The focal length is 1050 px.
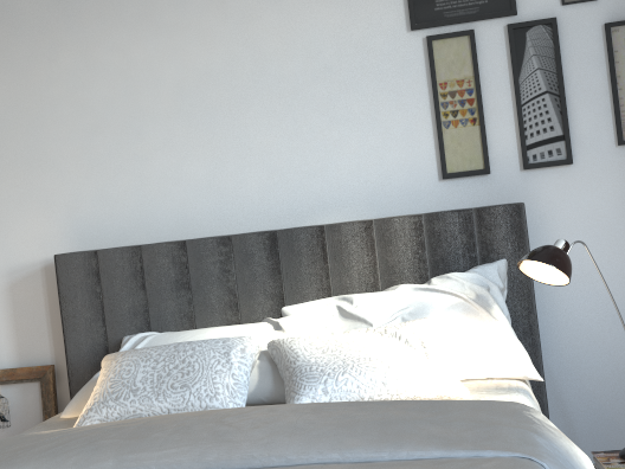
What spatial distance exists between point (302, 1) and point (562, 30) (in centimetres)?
91

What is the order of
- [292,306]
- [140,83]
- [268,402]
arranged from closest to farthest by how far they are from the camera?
[268,402] < [292,306] < [140,83]

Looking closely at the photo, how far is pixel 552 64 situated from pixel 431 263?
80 cm

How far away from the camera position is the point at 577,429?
366 centimetres

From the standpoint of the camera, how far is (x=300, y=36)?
148 inches

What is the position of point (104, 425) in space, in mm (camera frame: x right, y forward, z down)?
(-544, 2740, 500)

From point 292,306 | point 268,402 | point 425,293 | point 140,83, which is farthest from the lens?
point 140,83

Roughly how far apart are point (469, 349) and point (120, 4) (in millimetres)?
1821

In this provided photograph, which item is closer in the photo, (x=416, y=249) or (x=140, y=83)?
(x=416, y=249)

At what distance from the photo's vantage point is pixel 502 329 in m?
3.28

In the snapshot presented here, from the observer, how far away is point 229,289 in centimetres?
368

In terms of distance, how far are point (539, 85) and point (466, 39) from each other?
0.29 m

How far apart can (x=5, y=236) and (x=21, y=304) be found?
10.7 inches

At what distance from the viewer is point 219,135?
151 inches

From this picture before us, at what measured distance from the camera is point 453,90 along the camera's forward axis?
3.66 m

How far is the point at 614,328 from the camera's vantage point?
3618mm

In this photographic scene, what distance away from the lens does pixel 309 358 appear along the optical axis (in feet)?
9.93

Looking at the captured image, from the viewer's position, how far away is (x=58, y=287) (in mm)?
3794

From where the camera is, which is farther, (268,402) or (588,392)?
(588,392)

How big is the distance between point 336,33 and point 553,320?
1.26 meters

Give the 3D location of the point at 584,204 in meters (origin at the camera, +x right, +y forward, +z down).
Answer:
(0.93, 3.62, -0.10)

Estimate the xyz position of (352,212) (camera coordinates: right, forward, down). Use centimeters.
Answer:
(14, 376, -8)

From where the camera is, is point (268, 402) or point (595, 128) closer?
point (268, 402)
